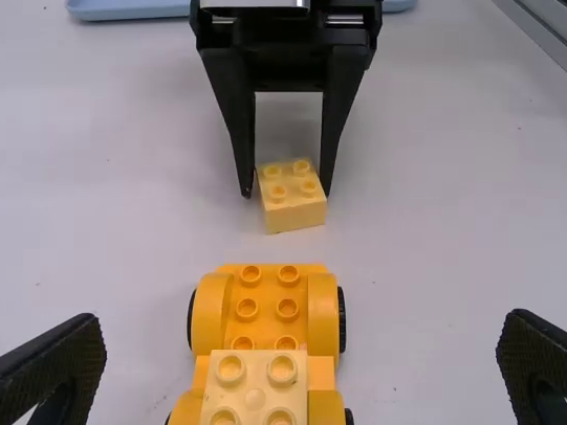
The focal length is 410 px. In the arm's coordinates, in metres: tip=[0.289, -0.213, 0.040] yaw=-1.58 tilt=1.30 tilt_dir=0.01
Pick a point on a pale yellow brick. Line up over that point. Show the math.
Pale yellow brick: pixel (255, 398)
Going straight down, the gripper lands at: (312, 402)
Offset right in the image: about -0.018 m
Offset up in the image: about 0.001 m
Image right, in the arm's axes = (cos(yaw), sin(yaw)) = (cos(-1.58), sin(-1.58)) = (-0.009, -1.000)
Image up, in the arm's axes = (-sin(yaw), cos(yaw)) = (1.000, -0.009)
Move = offset right * image right + offset up * image up = -0.018 * (-0.009, -1.000) + 0.001 * (1.000, -0.009) = (0.001, 0.018) m
Target = tip + move = (0.289, -0.213) + (0.001, 0.018) = (0.290, -0.195) m
Distance to move = sqrt(0.001^2 + 0.018^2) = 0.018 m
Already lined up (within 0.02 m)? 0.018 < 0.02, so yes
